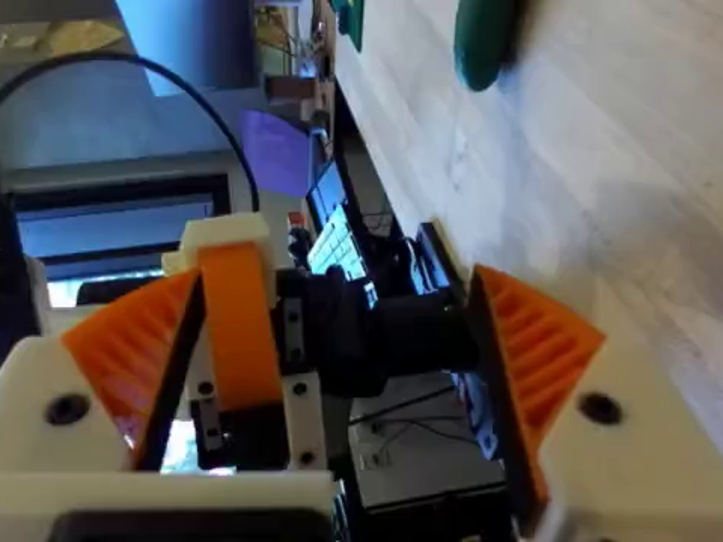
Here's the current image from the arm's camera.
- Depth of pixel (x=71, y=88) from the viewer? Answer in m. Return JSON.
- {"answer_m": 3.09}
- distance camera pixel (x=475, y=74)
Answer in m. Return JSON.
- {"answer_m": 0.33}
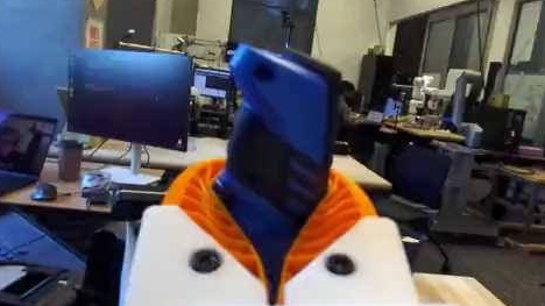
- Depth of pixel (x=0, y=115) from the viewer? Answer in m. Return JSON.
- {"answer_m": 1.67}
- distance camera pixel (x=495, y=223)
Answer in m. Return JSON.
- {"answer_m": 3.84}
